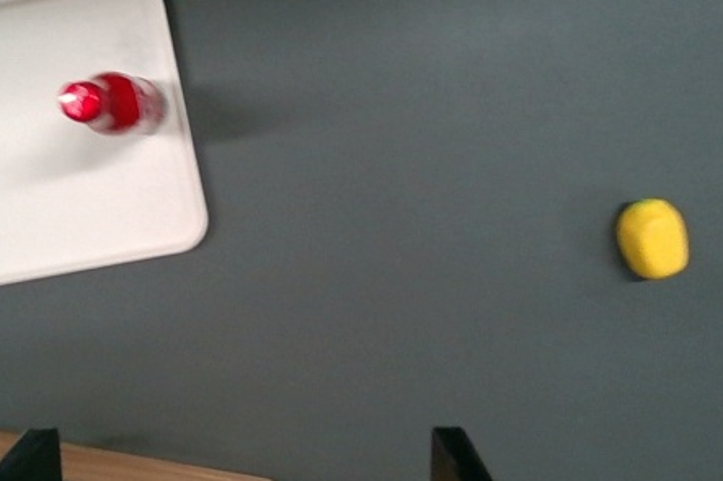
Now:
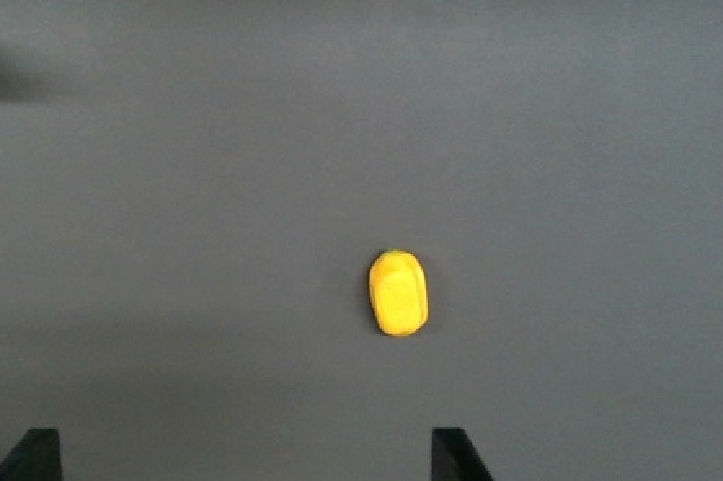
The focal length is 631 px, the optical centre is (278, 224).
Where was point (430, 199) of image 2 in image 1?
[662, 144]
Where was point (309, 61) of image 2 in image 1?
[528, 37]
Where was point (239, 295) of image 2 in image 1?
[495, 275]
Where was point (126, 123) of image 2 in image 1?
[360, 133]
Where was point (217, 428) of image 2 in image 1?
[493, 405]
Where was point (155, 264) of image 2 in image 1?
[410, 263]
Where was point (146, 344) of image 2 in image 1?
[412, 341]
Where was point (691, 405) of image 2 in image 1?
out of view
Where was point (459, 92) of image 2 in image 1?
[675, 36]
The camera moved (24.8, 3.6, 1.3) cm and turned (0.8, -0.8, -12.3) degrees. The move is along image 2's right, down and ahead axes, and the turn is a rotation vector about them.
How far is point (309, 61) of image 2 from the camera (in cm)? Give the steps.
In image 1: (528, 37)
Lens distortion: small
Corrected for the turn = (528, 37) rotated by (-0.8, 0.8, 12.3) degrees = (571, 104)
Disparity in x = 571 - 309 = 262 px
Pixels from centre = 571 - 278 = 293 px
Depth = (focal length * move right - pixels from centre * move ahead) / disparity = (631 * 24.8 - 293 * 1.3) / 262 = (15648.8 - 380.9) / 262 = 15267.9 / 262 = 58.3 cm
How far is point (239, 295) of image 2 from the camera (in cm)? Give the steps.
In image 1: (495, 275)
Lens distortion: small
Corrected for the turn = (495, 275) rotated by (-0.8, 0.8, 12.3) degrees = (488, 330)
Disparity in x = 488 - 239 = 249 px
Pixels from centre = 488 - 278 = 210 px
Depth = (focal length * move right - pixels from centre * move ahead) / disparity = (631 * 24.8 - 210 * 1.3) / 249 = (15648.8 - 273) / 249 = 15375.8 / 249 = 61.8 cm
